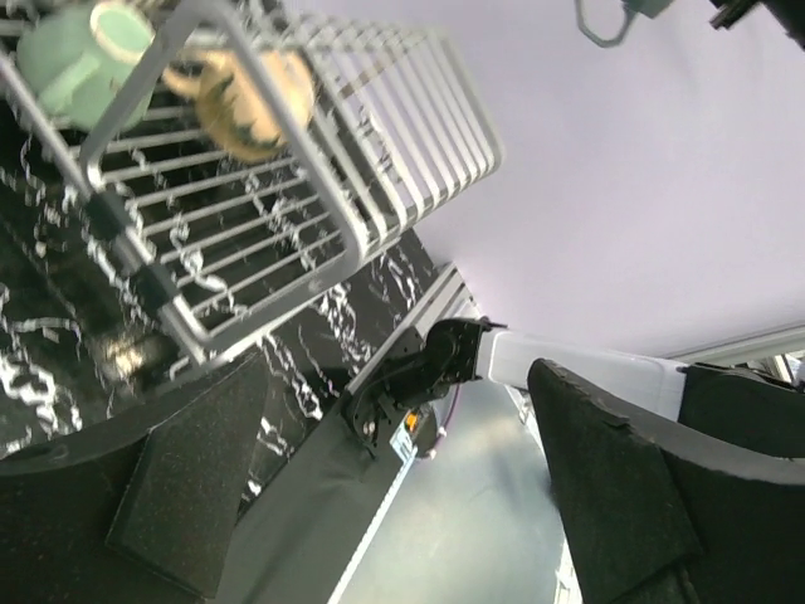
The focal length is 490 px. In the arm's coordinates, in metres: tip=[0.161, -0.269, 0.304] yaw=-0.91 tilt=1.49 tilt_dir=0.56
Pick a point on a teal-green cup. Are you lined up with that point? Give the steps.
Teal-green cup: pixel (82, 52)
Spot straight below the gripper: (43, 496)
Gap right in the picture: about -0.104 m (measured in the arm's xy plane; from this camera angle, the point appears right of the landing spot)
Gap up in the picture: about 0.259 m
Picture right, in the arm's axes = (cos(yaw), sin(yaw)) = (cos(-0.91), sin(-0.91)) = (0.614, -0.790)
Picture up, in the arm's axes = (-sin(yaw), cos(yaw)) = (0.790, 0.614)
Move = gap right * picture right + gap up * picture up = -0.104 * (0.614, -0.790) + 0.259 * (0.790, 0.614) = (0.141, 0.241) m
Target = tip + move = (0.161, -0.269) + (0.141, 0.241) = (0.302, -0.028) m
Length of the move = sqrt(0.141^2 + 0.241^2) = 0.279 m
Lined up (within 0.02 m)? 0.279 >= 0.02, so no
